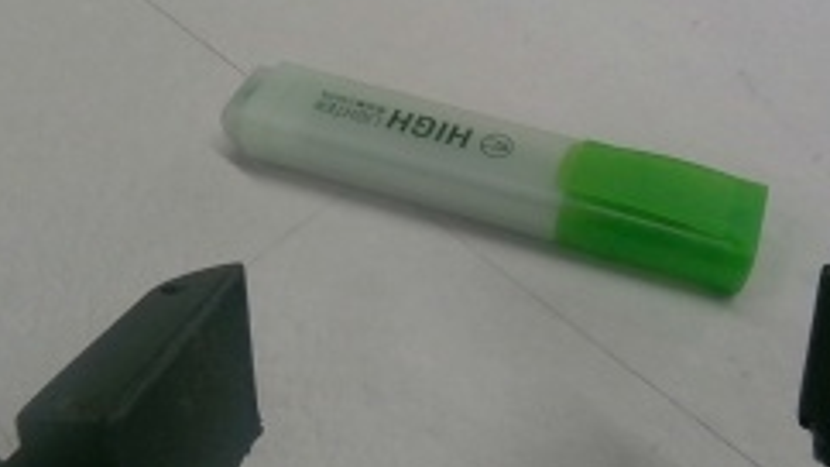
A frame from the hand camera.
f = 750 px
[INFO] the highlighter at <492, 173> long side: 11.8 cm
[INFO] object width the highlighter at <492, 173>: 2.2 cm
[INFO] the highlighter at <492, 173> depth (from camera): 15.5 cm
